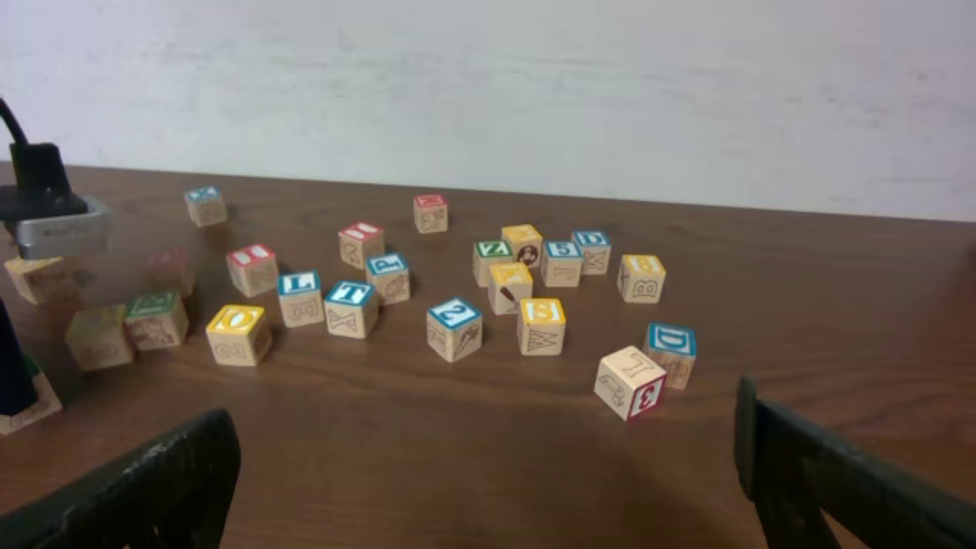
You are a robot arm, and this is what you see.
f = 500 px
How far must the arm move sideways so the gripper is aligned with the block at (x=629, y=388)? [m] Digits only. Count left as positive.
-0.085
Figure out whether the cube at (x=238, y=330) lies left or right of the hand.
left
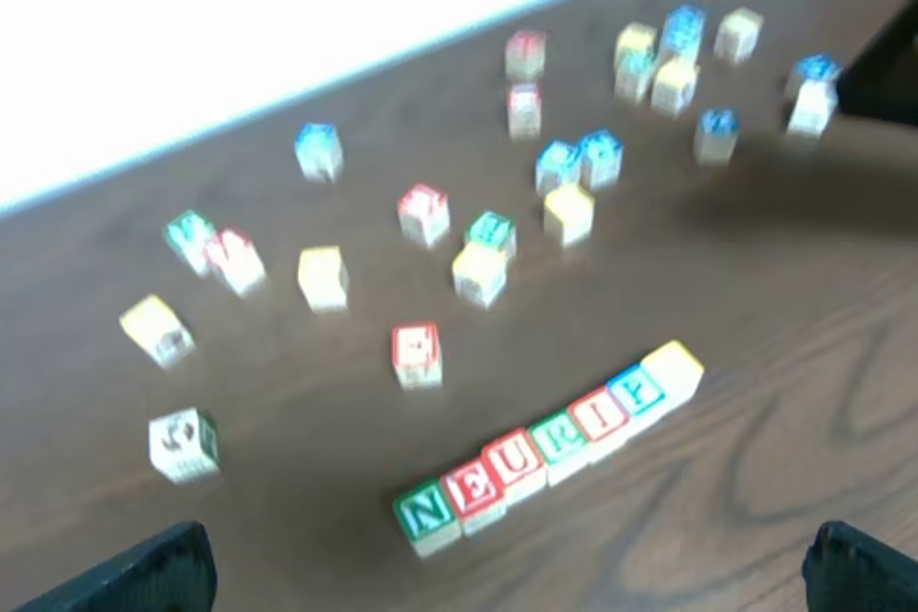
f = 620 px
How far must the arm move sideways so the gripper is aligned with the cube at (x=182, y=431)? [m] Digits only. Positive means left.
0.204
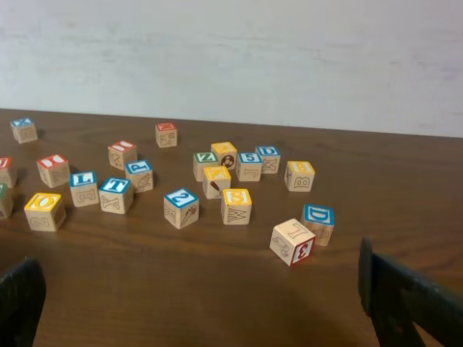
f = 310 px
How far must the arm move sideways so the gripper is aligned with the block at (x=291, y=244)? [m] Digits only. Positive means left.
-0.085
